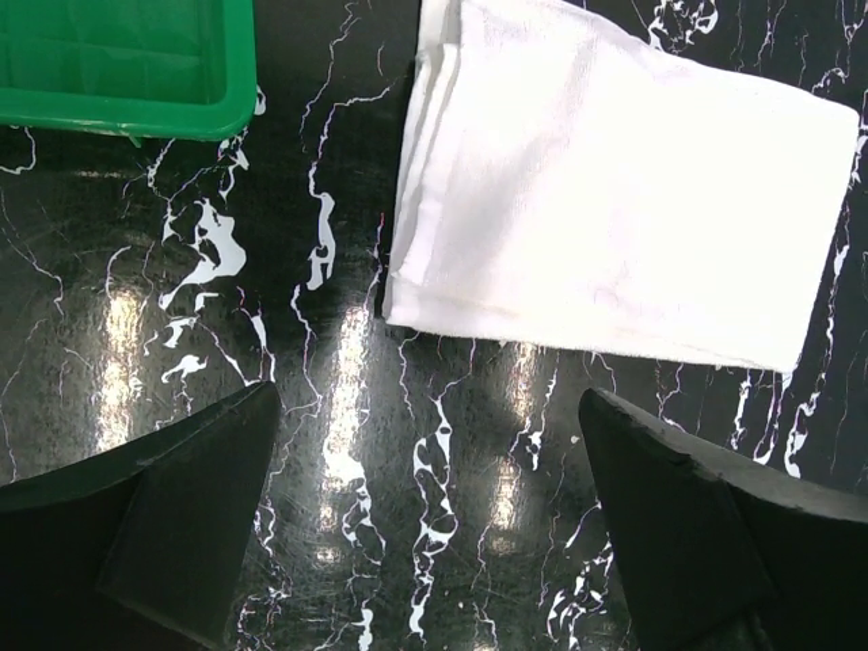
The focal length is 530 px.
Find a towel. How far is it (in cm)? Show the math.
Pixel: (610, 195)
Edges: (605, 351), (641, 41)
Apparent size = sqrt((641 - 605)**2 + (351 - 41)**2) = 312 px
Physical size ~ 20.3 cm
Distance from the camera = focal length * physical size / apparent size = 530 * 20.3 / 312 = 34.5 cm
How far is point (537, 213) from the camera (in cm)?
32.2
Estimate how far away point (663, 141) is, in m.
0.35
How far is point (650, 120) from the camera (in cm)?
34.4
